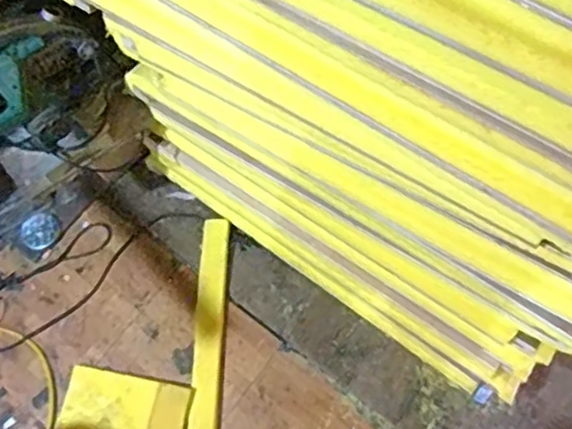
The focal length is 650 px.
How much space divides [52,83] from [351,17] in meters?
0.739

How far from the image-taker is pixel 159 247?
1535 mm

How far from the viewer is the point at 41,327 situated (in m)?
1.513

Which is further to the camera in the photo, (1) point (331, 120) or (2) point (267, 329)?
(2) point (267, 329)

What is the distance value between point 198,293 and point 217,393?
0.709 ft

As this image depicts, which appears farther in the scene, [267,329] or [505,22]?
[267,329]

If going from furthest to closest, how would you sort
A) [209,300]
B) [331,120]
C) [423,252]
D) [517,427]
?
[209,300], [517,427], [423,252], [331,120]

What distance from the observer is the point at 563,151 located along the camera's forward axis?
0.709 m

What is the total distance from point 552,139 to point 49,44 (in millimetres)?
962

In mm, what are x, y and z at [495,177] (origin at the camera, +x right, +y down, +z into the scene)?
(274, -48, 826)

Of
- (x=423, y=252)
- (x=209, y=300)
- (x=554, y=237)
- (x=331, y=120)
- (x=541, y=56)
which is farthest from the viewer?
(x=209, y=300)

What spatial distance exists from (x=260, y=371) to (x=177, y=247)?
1.127 feet

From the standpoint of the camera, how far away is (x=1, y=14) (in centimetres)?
122.6

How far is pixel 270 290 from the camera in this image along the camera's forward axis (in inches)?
57.04

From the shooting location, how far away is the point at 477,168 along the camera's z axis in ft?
2.745

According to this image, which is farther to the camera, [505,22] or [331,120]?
[331,120]

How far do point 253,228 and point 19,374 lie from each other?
0.581 metres

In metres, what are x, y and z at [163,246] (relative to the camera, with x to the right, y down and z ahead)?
(-0.276, 0.071, 1.536)

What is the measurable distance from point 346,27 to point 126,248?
0.922m

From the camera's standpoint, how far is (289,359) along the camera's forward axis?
140.4 centimetres

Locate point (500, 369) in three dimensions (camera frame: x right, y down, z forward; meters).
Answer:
(0.400, 0.287, 1.196)

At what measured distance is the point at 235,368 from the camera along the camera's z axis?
4.635 ft

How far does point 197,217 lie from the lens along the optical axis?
1547 millimetres
